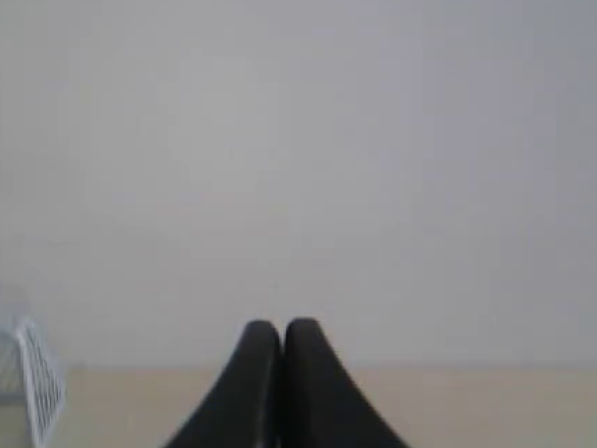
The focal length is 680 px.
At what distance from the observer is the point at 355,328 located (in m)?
0.708

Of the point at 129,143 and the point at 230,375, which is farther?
the point at 129,143

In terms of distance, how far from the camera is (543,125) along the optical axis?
24.76 inches

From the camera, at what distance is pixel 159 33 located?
0.599 metres

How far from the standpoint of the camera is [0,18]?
0.595 m

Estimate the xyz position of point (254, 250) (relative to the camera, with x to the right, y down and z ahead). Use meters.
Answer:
(-0.043, 0.027, 0.674)

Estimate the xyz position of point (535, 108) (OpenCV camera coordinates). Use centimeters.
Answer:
(21.6, -10.6, 62.3)

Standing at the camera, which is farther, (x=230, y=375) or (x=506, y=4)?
(x=506, y=4)

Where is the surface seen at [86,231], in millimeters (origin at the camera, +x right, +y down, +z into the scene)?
(-208, 7, 667)

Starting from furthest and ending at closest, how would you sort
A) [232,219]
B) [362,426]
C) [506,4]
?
[232,219] > [506,4] > [362,426]

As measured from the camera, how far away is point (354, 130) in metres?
0.630

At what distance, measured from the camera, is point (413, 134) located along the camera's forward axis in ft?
2.073

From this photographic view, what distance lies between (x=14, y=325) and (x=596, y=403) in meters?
0.534

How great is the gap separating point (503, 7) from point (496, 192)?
17.1 cm

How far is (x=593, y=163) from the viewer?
64.2 centimetres

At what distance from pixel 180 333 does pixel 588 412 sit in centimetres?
40.0

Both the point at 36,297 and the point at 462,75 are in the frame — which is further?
the point at 36,297

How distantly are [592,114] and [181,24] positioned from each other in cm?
38.1

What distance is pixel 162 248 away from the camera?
673mm

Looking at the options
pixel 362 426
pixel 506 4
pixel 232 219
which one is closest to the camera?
pixel 362 426

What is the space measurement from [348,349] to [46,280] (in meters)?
0.315

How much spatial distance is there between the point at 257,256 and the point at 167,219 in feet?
0.313

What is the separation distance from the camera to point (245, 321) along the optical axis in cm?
70.5
